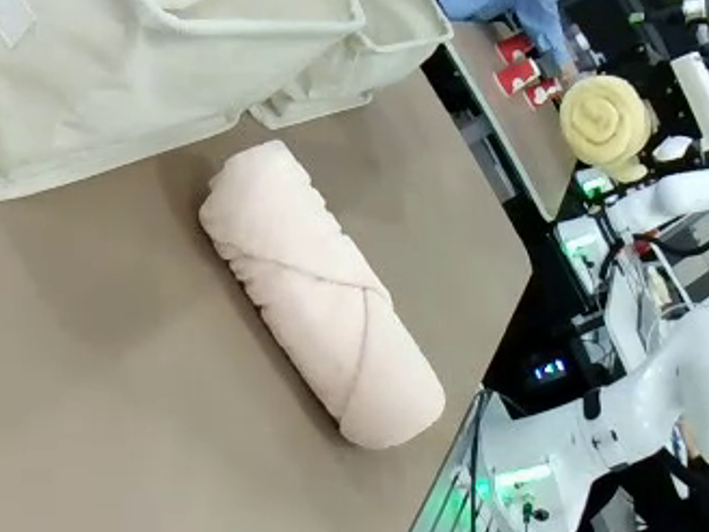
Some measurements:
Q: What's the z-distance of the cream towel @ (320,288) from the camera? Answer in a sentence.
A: The range from the camera to the cream towel @ (320,288) is 19.2 inches.
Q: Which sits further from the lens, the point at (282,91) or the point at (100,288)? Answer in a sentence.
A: Of the pair the point at (100,288) and the point at (282,91), the one farther out is the point at (282,91).
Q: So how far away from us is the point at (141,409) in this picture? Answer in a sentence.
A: The estimated depth of the point at (141,409) from the camera is 15.3 inches.
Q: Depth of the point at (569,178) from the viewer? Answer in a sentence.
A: The point at (569,178) appears at a camera distance of 98.4 inches.
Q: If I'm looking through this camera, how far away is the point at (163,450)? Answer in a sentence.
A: The point at (163,450) is at a depth of 15.3 inches.
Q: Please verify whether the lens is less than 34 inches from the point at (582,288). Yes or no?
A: no
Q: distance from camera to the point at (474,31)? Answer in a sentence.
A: The z-distance from the camera to the point at (474,31) is 95.6 inches.
